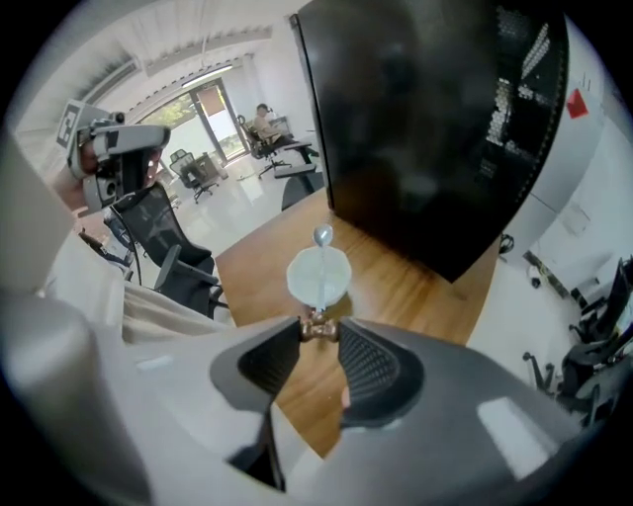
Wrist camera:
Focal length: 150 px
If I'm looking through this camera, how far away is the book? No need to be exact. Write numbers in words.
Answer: not in the image
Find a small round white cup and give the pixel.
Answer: (301,275)
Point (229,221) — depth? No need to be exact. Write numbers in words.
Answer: one thousand nine hundred seventy-three millimetres
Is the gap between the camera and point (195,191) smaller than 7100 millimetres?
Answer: yes
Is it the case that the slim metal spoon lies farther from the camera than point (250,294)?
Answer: no
